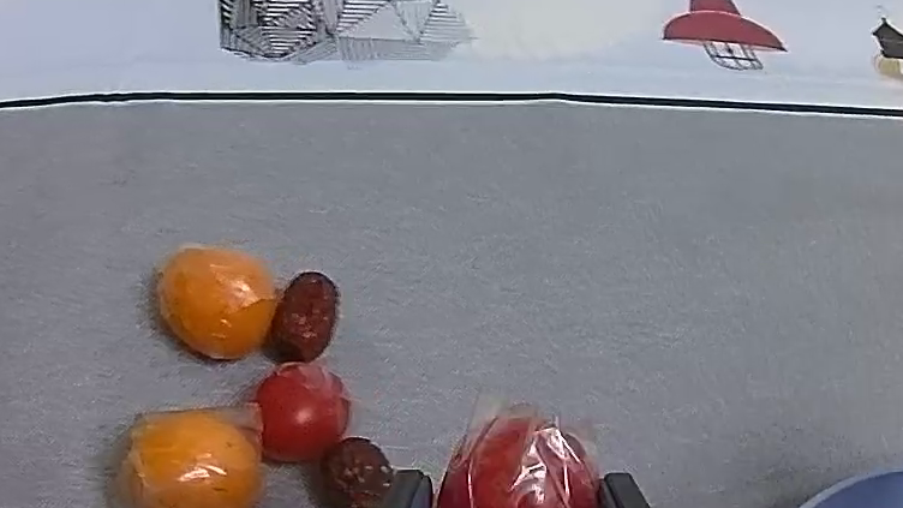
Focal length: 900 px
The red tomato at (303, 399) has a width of 3 centimetres.
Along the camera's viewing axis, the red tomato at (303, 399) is 26 centimetres out.
